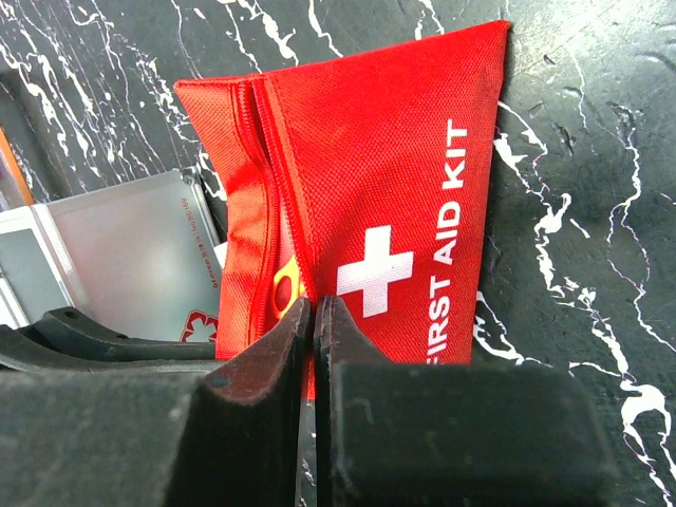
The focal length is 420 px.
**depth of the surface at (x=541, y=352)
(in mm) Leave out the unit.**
220

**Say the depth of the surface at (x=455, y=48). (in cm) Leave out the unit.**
16.4

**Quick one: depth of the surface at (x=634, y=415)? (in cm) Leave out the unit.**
20.4

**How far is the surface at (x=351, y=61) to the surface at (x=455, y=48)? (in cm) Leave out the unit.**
4.7

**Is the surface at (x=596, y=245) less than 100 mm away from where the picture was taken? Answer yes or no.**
No.

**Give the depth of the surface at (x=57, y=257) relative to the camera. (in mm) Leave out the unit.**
242

